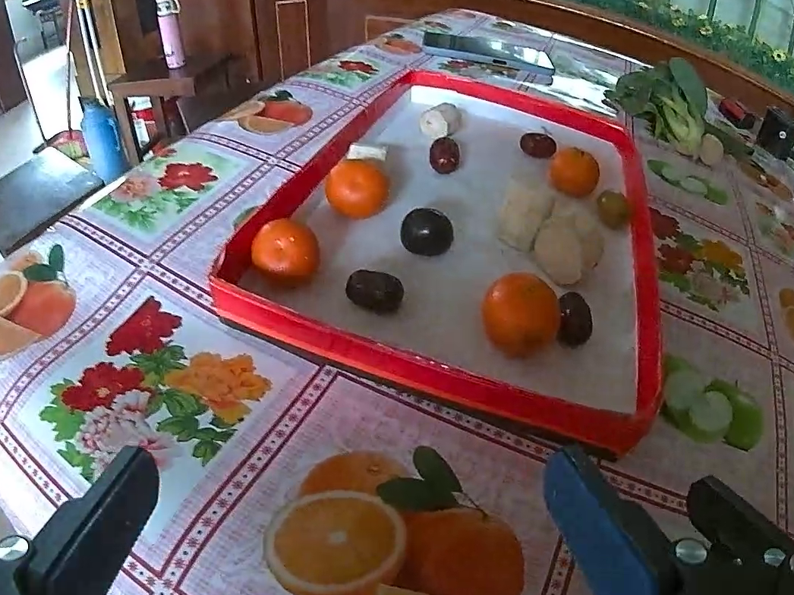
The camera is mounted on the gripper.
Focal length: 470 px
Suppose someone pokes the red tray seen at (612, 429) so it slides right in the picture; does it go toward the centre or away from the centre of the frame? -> away from the centre
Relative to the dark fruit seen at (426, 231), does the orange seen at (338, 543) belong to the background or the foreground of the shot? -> the foreground
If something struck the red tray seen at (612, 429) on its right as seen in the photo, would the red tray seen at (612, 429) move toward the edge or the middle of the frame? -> the middle
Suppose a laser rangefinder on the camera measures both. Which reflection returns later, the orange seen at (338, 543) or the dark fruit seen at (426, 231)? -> the dark fruit
